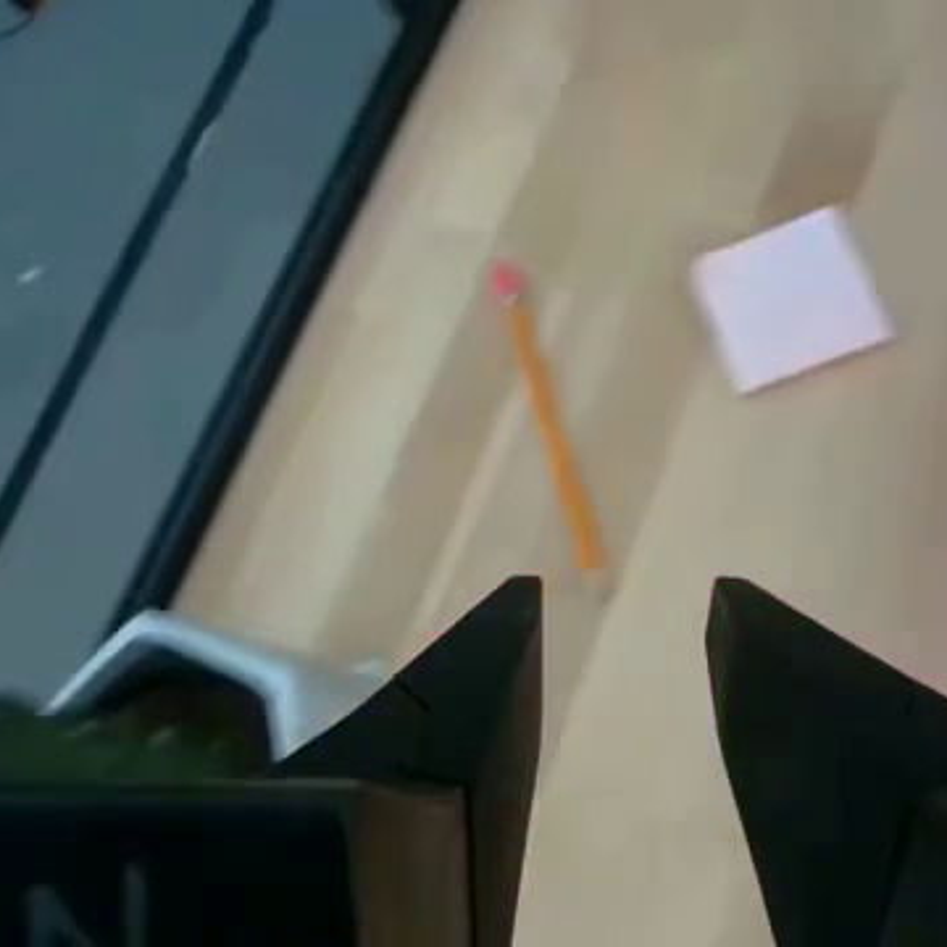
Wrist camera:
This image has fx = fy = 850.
Operator: Set the gripper width for the pink notepad seen at (782, 288): how wide is it in cm? Format: JSON
Robot: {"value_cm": 7.9}
Operator: What depth does the camera see the orange pencil seen at (506, 280) at in cm? Format: JSON
Robot: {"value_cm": 48.2}
